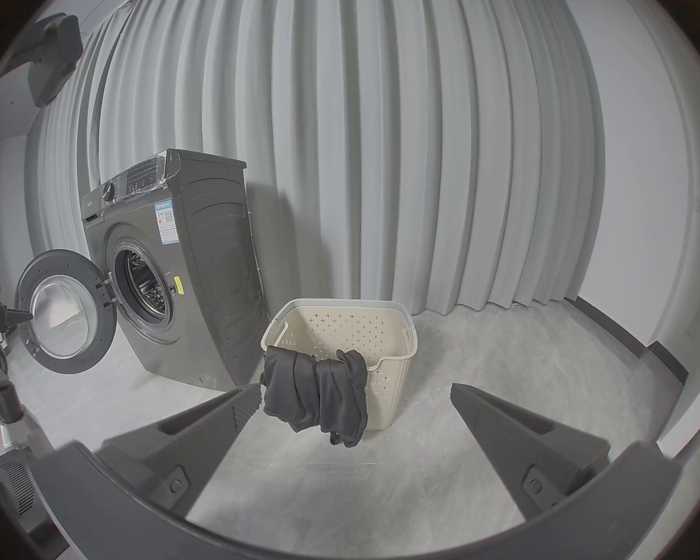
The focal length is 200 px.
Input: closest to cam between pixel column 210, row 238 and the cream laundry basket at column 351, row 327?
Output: Pixel column 210, row 238 is the nearer one.
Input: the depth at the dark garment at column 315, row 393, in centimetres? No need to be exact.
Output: The camera is 42cm from the dark garment at column 315, row 393.
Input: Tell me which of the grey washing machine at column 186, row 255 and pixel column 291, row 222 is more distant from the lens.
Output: I'd go with pixel column 291, row 222.
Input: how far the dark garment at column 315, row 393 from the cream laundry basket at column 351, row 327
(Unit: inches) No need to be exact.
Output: Roughly 12in in a straight line.
